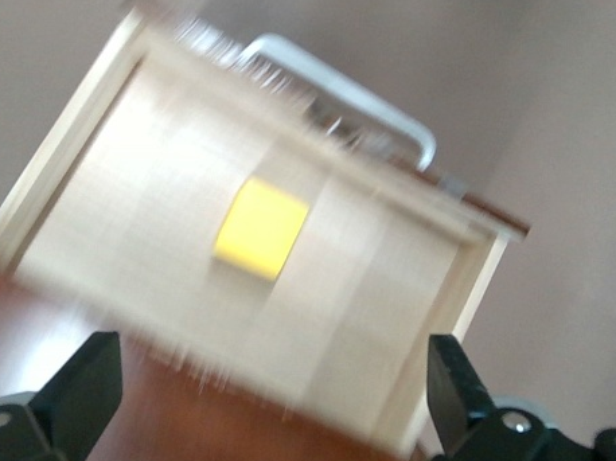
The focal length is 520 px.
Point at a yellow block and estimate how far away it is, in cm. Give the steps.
Pixel: (258, 231)
Endpoints: (242, 267), (279, 189)
Span in pixels = √((279 - 242)² + (267 - 189)²) = 86 px
Real span ≈ 6.0 cm
Distance from the camera = focal length × real span / span in pixels = 520 × 6.0 / 86 = 36.3 cm
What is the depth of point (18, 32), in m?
0.496
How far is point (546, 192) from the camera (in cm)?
56.9
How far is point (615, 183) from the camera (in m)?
0.580
